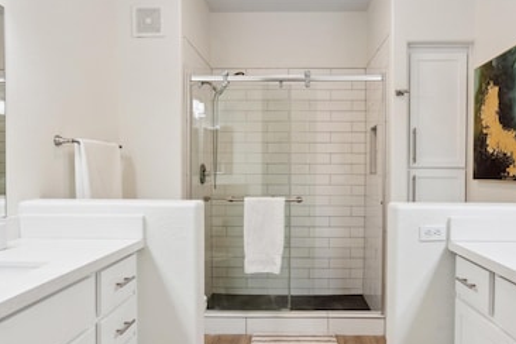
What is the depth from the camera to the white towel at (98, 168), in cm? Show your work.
Edge pixels: (97, 140), (97, 198)
Real span across the line of sight ≈ 32.4 cm
Apparent span = 198 - 140 = 58 px
Focal length ≈ 410 px
Distance from the camera = focal length · real span / apparent span = 410 · 32.4 / 58 = 229.0 cm
